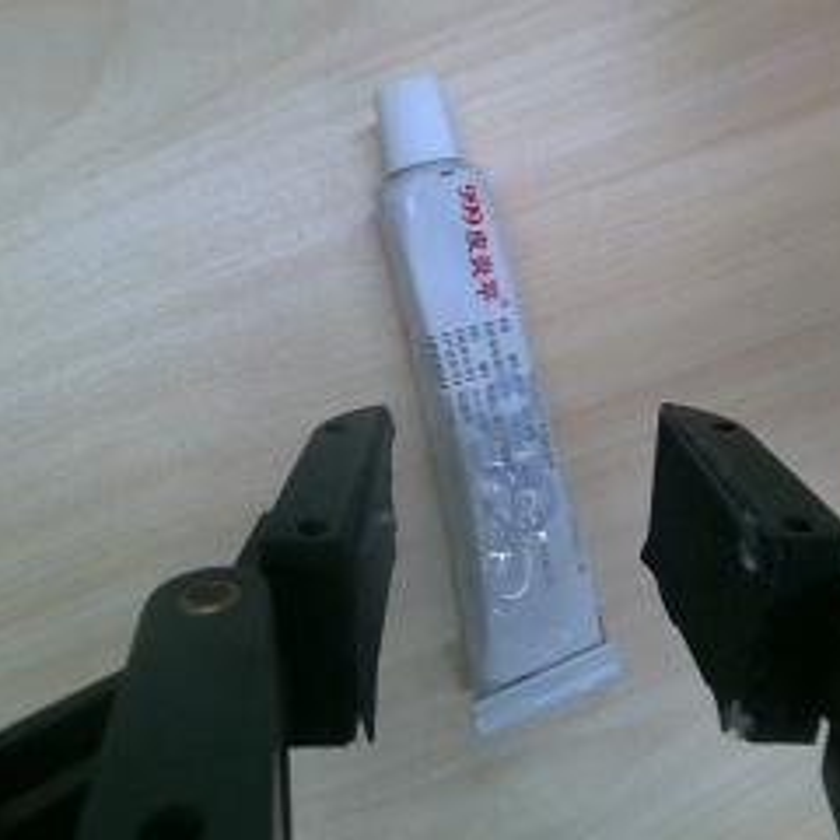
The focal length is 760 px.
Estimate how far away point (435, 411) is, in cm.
14.9
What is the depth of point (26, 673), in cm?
15.4
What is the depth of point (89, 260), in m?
0.148
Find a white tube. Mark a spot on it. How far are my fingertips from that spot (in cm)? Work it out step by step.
Where the fingertips would meet: pixel (516, 470), depth ~ 11.4 cm
White tube: pixel (488, 439), depth ~ 14.7 cm
Ahead = object depth - fingertip depth = 14.7 - 11.4 = 3.3 cm
Right of the fingertips ~ -0.3 cm
Down from the fingertips ~ -0.4 cm
Straight-line distance = sqrt(ahead**2 + right**2 + down**2) = sqrt(3.3**2 + (-0.3)**2 + (-0.4)**2) = 3.3 cm
